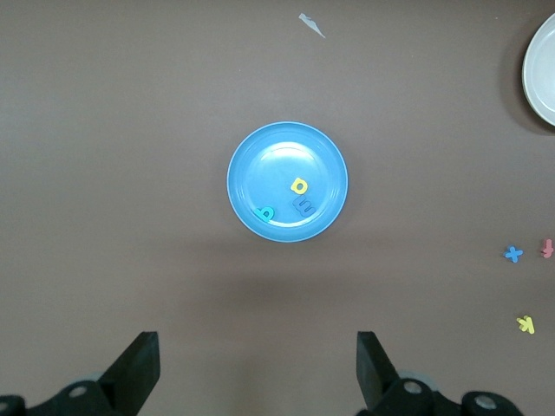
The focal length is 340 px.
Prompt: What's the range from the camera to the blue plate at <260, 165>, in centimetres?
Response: 56.4

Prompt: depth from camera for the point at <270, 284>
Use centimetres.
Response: 59.7

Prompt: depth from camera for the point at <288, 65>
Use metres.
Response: 0.548

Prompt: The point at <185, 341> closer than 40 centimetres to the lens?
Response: nope

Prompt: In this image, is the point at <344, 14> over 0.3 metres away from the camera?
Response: yep

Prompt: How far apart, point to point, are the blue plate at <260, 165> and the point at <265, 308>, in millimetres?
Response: 254

